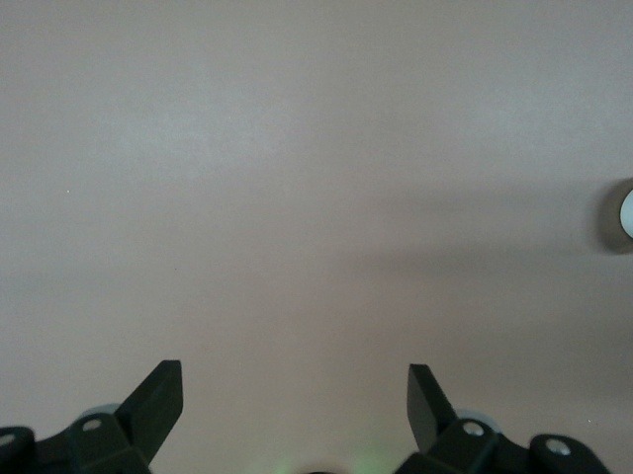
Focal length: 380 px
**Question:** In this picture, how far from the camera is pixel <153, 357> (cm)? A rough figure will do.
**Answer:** 65 cm

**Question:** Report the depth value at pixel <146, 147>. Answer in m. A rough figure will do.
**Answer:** 0.58 m

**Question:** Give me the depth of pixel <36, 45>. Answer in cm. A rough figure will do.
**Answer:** 56 cm

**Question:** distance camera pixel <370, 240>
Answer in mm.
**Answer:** 607 mm

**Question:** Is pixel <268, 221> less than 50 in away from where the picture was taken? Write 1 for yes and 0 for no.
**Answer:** 1

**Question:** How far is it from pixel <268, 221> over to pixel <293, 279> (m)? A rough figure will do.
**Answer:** 0.10 m

